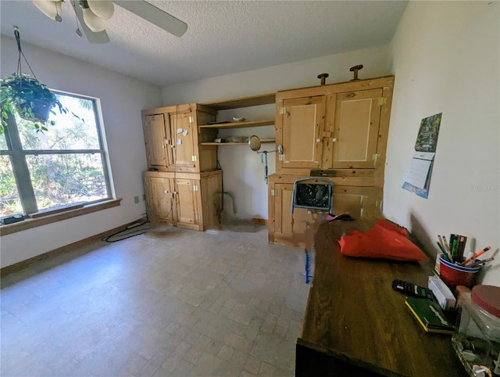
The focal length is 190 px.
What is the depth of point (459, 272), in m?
0.690
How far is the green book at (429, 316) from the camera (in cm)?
58.7
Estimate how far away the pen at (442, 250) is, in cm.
77.5
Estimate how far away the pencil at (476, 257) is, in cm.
67.2
